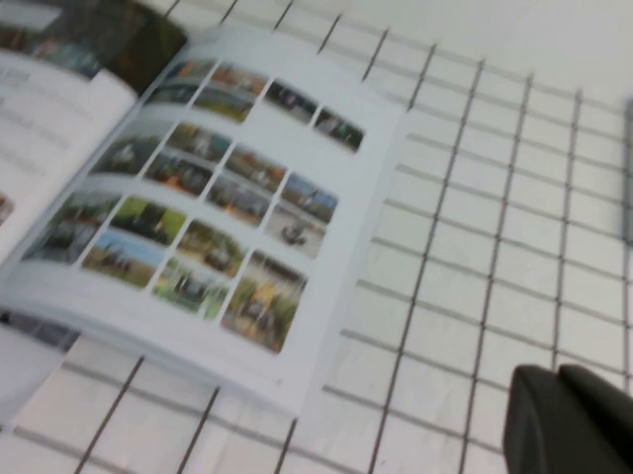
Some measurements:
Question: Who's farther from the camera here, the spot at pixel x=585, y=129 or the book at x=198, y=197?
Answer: That would be the spot at pixel x=585, y=129.

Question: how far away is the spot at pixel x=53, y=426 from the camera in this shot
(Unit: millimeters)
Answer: I'd say 316mm.

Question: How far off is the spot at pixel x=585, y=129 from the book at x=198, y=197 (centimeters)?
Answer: Best guess: 35.9cm.

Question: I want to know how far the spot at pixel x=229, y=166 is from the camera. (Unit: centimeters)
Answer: Depth: 41.2cm.

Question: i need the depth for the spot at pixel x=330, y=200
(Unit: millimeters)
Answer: Depth: 432mm.

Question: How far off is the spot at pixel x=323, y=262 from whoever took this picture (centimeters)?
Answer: The depth is 40.2cm.

